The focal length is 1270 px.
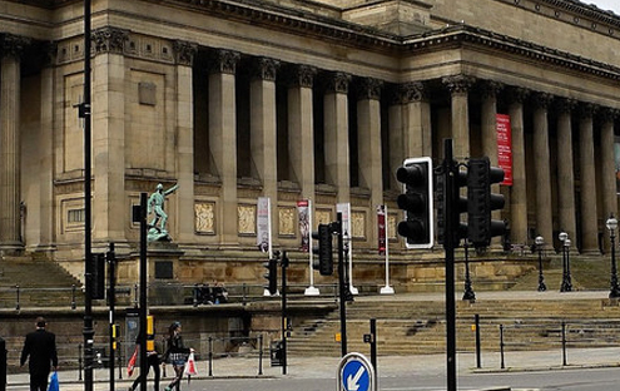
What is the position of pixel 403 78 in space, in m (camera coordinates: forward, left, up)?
(70.64, -5.22, 6.50)

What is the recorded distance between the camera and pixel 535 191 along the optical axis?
76.4 metres

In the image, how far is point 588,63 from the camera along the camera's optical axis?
7771 centimetres

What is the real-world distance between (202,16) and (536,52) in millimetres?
22732

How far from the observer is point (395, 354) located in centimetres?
4543

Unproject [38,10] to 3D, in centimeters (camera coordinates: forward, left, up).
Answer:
(5751, 1231, 837)

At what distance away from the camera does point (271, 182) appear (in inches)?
2457

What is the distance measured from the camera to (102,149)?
54690 millimetres

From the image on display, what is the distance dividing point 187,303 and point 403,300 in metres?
9.49

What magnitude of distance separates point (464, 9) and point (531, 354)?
39.9 m

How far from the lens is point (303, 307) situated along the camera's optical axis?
50829 mm

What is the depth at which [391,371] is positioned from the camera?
1427 inches

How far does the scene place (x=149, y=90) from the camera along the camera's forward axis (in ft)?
187

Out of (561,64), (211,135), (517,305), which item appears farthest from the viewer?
(561,64)

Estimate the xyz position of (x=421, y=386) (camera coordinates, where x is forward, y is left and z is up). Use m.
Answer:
(29.61, -2.58, -4.42)

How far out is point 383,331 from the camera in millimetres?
47571

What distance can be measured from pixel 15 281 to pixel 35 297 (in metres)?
2.06

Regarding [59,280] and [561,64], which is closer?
[59,280]

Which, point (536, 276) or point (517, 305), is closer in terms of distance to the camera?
point (517, 305)

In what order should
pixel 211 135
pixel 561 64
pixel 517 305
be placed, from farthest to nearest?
pixel 561 64
pixel 211 135
pixel 517 305

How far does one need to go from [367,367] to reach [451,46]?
5508cm

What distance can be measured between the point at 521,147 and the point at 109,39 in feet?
89.8

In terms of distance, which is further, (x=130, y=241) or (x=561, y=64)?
(x=561, y=64)
